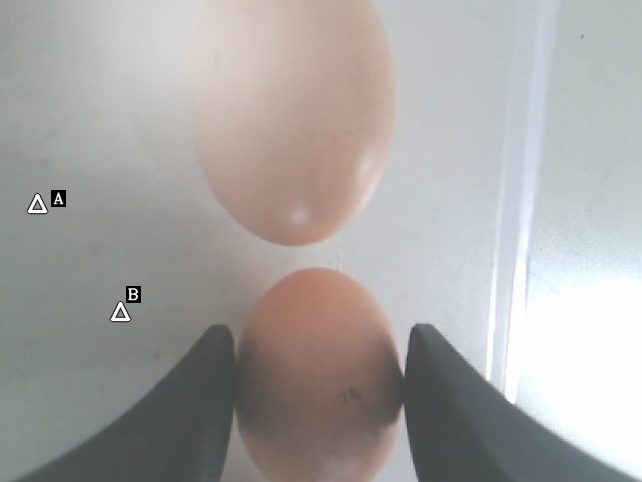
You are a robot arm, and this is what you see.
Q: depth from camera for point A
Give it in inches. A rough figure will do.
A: Approximately 4 inches.
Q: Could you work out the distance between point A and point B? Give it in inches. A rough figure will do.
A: I'd say 1 inch.
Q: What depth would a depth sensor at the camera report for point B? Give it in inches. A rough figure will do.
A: Looks like 5 inches.
